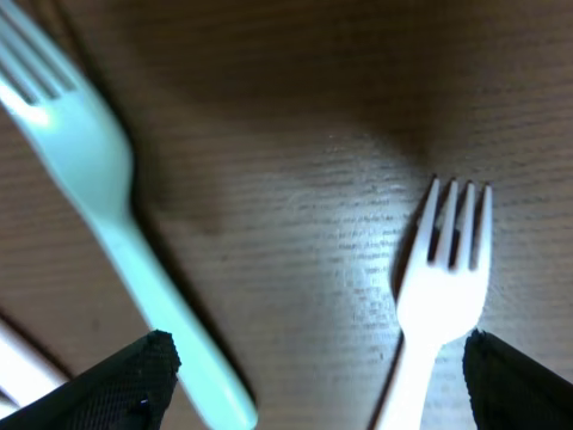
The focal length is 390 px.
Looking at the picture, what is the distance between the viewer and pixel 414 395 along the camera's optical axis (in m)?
0.14

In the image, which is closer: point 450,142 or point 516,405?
point 516,405

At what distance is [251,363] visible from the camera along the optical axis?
0.15 meters

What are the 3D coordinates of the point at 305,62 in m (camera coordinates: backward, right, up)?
(-0.100, 0.005, 0.039)

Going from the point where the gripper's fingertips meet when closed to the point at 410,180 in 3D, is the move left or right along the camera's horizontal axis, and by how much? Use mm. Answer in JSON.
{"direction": "right", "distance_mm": 29}

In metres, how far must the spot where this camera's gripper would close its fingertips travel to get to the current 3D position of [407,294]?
0.04

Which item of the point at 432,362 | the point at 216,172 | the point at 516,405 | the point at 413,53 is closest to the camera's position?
the point at 516,405

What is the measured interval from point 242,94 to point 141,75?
28 mm

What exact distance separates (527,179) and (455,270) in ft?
0.11

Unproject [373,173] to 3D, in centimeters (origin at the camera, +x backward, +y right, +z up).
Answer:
(-11.0, 2.5, 1.2)

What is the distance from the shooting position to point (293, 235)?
0.12 meters

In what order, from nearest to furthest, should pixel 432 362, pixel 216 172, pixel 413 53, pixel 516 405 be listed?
pixel 516 405 < pixel 413 53 < pixel 216 172 < pixel 432 362

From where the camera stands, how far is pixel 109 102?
11.1 centimetres

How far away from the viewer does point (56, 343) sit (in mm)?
153

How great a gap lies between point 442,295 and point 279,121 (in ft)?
0.23

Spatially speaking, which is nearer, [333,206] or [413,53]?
[413,53]

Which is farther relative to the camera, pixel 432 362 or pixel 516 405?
pixel 432 362

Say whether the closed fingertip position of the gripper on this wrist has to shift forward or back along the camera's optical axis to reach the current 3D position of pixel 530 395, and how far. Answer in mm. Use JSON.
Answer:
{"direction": "back", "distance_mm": 30}

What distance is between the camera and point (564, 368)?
0.13m

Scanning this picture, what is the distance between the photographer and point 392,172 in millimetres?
109

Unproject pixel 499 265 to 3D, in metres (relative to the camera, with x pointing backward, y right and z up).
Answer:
(-0.118, 0.068, -0.016)

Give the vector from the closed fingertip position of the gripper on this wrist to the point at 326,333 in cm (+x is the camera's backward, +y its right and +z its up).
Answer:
(-4.2, 0.8, -0.8)

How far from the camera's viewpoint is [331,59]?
99mm

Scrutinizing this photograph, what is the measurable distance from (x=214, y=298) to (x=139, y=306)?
0.03 meters

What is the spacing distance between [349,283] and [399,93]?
2.42 inches

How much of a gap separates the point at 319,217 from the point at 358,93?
0.04 m

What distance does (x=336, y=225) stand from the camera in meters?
0.12
